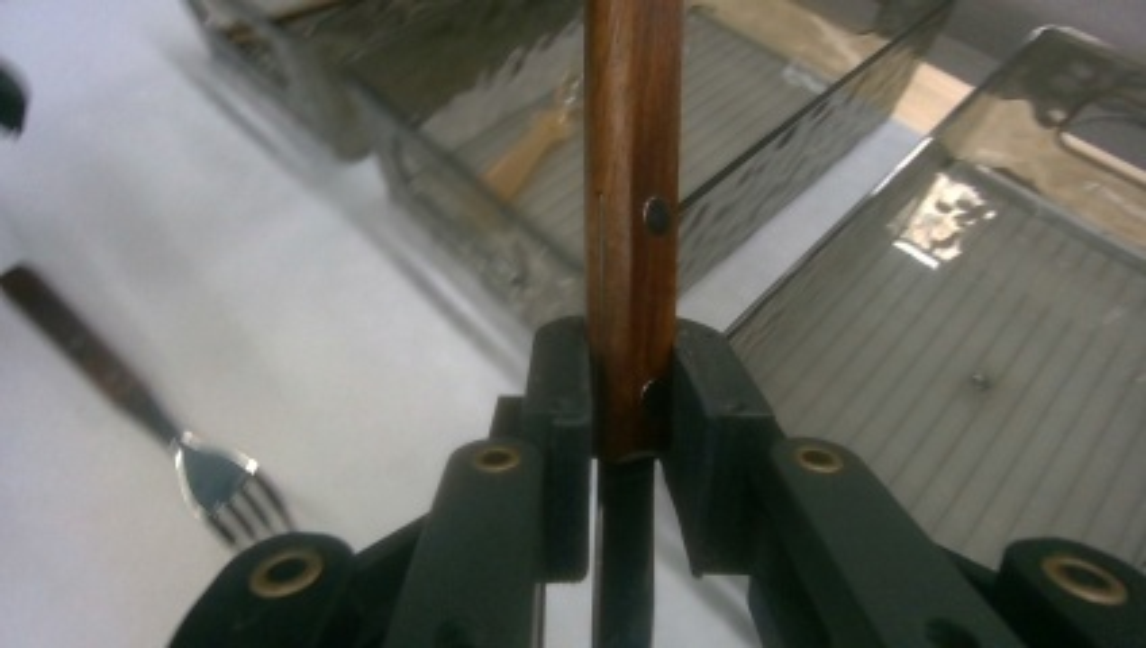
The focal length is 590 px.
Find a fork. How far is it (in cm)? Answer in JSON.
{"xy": [233, 498], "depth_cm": 22.2}
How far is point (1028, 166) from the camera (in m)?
0.302
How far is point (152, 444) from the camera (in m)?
0.234
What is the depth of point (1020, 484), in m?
0.229
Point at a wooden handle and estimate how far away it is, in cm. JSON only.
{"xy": [633, 28], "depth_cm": 7.6}
